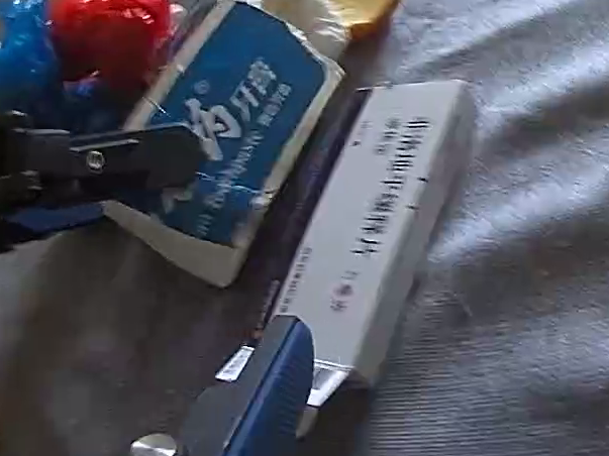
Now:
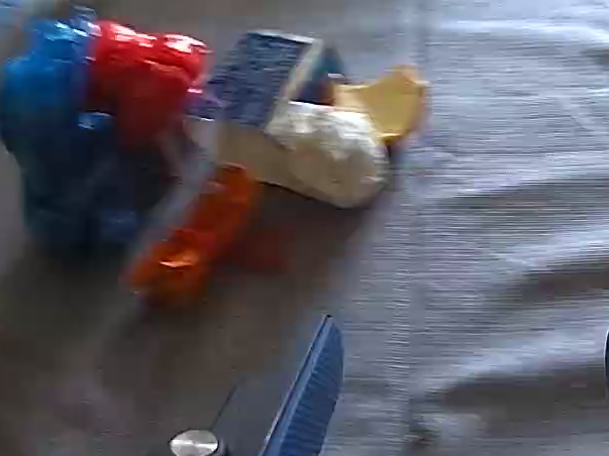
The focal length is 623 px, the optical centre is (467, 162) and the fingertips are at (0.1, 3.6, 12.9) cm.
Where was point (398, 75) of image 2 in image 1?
out of view
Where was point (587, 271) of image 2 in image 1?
[586, 104]
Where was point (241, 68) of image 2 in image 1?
out of view
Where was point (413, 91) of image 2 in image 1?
out of view
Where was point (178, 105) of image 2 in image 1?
[150, 48]
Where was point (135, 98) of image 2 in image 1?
[97, 49]
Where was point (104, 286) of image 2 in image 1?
[118, 241]
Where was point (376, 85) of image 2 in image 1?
out of view
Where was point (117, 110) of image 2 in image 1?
[98, 69]
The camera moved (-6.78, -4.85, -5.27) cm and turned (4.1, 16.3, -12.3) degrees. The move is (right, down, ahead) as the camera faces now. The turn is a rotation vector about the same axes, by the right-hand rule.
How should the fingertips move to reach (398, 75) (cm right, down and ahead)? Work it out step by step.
Same point in image 1: out of view, so can't triangulate
Depth ≈ 31.9 cm
Right of the camera = (x - centre x) * depth / focal length = (398 - 467) * 31.9 / 623 = -3.5 cm
Down from the camera = (y - centre y) * depth / focal length = (75 - 162) * 31.9 / 623 = -4.5 cm
Offset = (right, down, depth) - fingertips = (-3.5, -4.5, 31.9) - (0.1, 3.6, 12.9) = (-3.6, -8.1, 19.0) cm
If I closed now, would that point be between the fingertips? no
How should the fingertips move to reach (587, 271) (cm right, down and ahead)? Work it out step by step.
Same point in image 1: (586, 104)
Lens distortion: small
With the camera's turn undone = (586, 104) rotated by (-4.1, -16.3, 12.3) degrees = (413, 157)
Parallax in x = 413 - 587 = -174 px
Pixels from centre = 413 - 467 = -54 px
Depth = (focal length * move right - pixels from centre * move ahead) / parallax = (623 * (-6.78) - (-54) * (-5.27)) / (-174) = (-4223.94 - 284.58) / (-174) = -4508.52 / (-174) = 25.9 cm
Right of the camera ≈ 5.1 cm
Down from the camera ≈ 4.7 cm
Offset = (right, down, depth) - fingertips = (5.1, 4.7, 25.9) - (0.1, 3.6, 12.9) = (5.0, 1.1, 13.0) cm
If I closed now, would that point be between the fingertips? no
